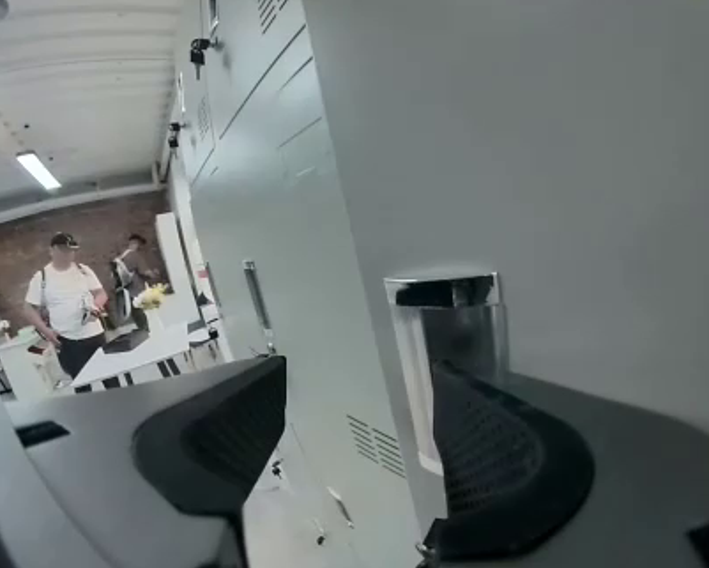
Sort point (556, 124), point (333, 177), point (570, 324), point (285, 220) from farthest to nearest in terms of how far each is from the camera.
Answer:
point (285, 220) > point (333, 177) > point (570, 324) > point (556, 124)

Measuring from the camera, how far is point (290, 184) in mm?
219

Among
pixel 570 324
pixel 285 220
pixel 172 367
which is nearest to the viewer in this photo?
pixel 570 324

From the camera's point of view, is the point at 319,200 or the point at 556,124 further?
the point at 319,200

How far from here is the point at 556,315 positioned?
112mm

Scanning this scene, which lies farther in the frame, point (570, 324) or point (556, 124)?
point (570, 324)

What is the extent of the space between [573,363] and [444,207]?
0.323ft

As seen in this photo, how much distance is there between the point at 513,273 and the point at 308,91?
0.597 feet

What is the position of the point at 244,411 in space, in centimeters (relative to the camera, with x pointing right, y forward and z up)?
(-3.2, 7.4, -3.8)

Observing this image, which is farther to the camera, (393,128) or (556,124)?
(393,128)

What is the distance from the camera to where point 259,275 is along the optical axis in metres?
0.338

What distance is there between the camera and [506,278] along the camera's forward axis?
0.114m

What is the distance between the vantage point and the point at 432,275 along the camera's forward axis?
5.19 inches

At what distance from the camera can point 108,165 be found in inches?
116.64

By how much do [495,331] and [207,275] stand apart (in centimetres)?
62.7

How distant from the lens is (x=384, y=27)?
0.102 meters

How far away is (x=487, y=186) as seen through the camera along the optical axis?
0.101m

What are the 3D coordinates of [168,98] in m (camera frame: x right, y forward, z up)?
(-2.031, 2.066, 1.899)

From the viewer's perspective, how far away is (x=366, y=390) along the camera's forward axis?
235 mm

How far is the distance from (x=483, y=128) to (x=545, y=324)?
94mm

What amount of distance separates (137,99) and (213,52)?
9.761ft

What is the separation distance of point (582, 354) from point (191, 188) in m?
0.693

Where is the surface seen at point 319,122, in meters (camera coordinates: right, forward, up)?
(-0.026, 0.167, 0.114)
